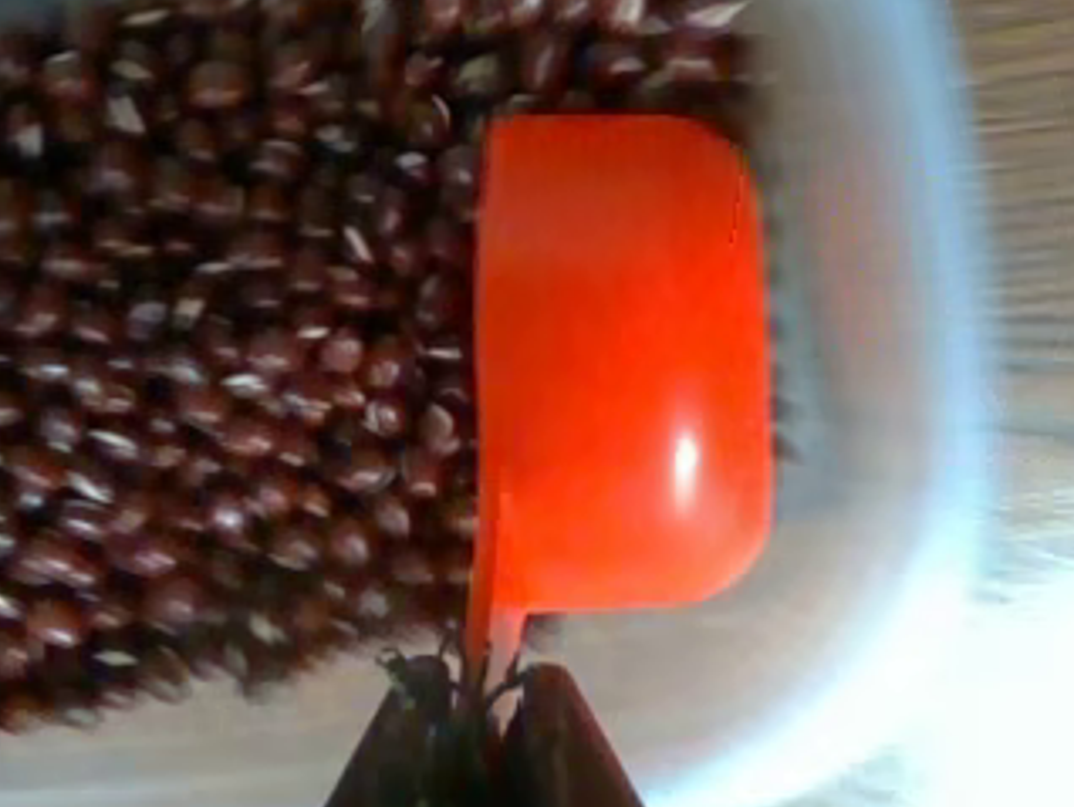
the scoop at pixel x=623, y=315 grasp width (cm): 3.2
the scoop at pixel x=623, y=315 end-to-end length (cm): 5.6
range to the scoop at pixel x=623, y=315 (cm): 11.7
